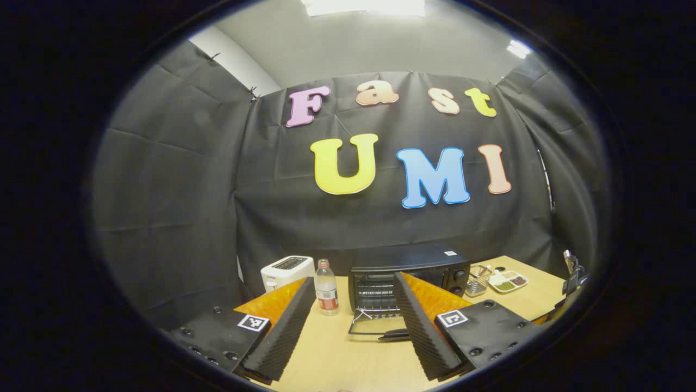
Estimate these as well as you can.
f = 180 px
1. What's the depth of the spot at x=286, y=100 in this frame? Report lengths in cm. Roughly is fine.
99 centimeters.
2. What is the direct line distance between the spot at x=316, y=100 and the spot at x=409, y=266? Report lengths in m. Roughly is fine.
1.15 meters.
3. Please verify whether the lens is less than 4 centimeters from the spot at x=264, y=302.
No.
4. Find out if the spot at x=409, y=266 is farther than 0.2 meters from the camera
Yes.
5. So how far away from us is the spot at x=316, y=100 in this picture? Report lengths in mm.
958 millimeters.
